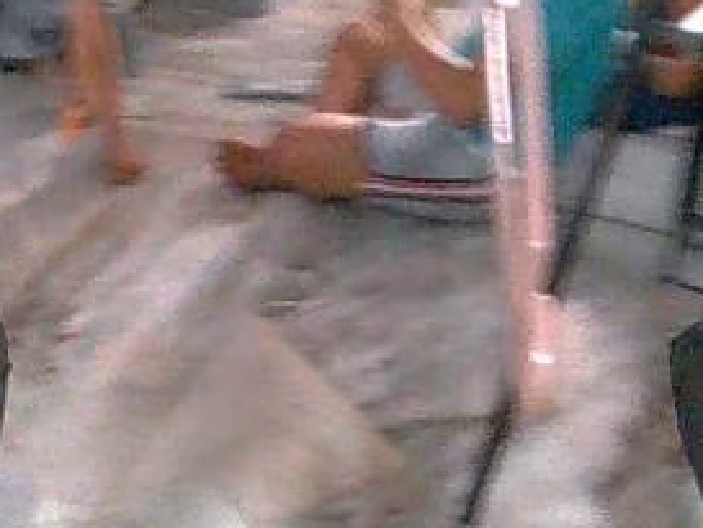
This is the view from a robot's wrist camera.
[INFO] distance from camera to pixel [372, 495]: 1.140 meters
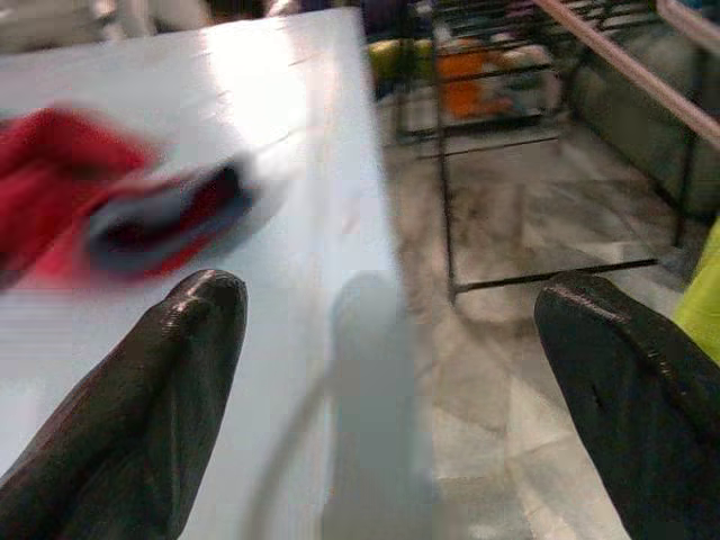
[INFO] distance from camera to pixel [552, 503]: 0.788 meters
